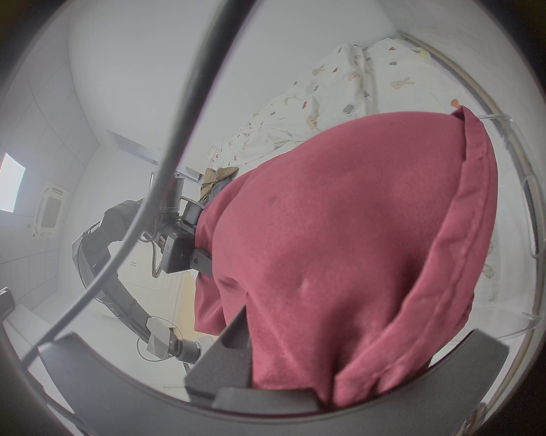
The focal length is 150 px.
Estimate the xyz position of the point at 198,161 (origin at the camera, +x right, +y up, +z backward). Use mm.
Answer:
(-1162, 901, -2091)

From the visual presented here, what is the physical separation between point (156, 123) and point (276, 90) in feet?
5.202

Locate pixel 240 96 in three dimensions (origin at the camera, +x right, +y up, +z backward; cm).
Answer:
(-25.5, 96.4, -94.3)

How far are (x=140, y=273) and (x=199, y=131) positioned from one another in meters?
2.688

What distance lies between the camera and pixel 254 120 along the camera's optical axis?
1030 millimetres

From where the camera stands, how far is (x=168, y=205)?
206 millimetres

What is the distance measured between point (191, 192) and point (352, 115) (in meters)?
3.752

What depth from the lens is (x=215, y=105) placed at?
1055mm

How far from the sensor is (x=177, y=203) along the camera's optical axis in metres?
0.216

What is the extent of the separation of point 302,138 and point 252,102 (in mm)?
824

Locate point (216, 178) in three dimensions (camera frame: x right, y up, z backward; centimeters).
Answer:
(-39.1, 27.6, -97.3)

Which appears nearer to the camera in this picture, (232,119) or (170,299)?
(232,119)

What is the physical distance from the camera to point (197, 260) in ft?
0.598

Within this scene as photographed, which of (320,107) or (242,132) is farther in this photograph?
(242,132)

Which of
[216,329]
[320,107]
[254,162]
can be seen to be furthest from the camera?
[254,162]

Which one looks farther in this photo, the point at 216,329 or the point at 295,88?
the point at 295,88

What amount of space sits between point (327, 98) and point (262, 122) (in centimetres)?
59.5

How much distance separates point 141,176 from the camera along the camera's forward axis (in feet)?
8.654

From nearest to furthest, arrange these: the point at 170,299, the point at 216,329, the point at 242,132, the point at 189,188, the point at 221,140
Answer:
the point at 216,329 < the point at 242,132 < the point at 221,140 < the point at 170,299 < the point at 189,188

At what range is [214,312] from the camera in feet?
0.497

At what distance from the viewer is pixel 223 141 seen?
1417 mm

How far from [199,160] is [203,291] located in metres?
2.384

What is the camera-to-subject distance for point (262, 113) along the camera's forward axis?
96.0 centimetres
